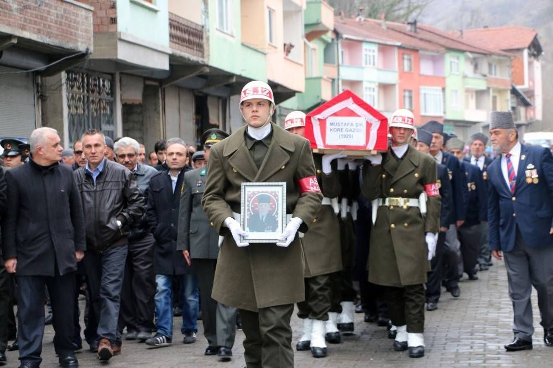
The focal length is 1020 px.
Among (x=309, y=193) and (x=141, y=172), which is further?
(x=141, y=172)

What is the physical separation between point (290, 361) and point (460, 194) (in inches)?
314

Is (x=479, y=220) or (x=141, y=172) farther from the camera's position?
(x=479, y=220)

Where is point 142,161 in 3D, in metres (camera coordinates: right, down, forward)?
(-1.98, -0.34, 15.18)

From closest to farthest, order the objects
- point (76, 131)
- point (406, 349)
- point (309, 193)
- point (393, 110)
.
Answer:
point (309, 193) → point (406, 349) → point (76, 131) → point (393, 110)

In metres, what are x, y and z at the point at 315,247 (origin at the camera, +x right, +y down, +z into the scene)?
(0.38, 0.62, 10.09)

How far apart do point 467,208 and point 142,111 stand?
10.8 metres

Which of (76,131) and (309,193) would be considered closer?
(309,193)

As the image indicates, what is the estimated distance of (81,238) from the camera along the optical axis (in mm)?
9422

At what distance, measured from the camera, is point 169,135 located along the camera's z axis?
2511 centimetres

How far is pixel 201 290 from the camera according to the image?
10289 mm

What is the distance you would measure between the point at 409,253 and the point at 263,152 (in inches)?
130

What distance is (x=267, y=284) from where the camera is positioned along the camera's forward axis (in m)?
7.00

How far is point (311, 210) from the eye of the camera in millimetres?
7004

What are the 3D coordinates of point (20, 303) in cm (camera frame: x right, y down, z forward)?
(-227, 106, 909)

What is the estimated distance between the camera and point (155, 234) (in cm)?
1096

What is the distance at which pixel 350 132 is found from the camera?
9703 mm

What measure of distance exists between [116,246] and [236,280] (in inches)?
124

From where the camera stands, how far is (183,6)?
2459cm

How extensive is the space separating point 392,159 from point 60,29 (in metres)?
9.21

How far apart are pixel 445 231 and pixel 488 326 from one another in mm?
2365

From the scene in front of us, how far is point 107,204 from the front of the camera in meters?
9.94

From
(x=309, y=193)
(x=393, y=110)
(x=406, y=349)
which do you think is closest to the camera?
(x=309, y=193)
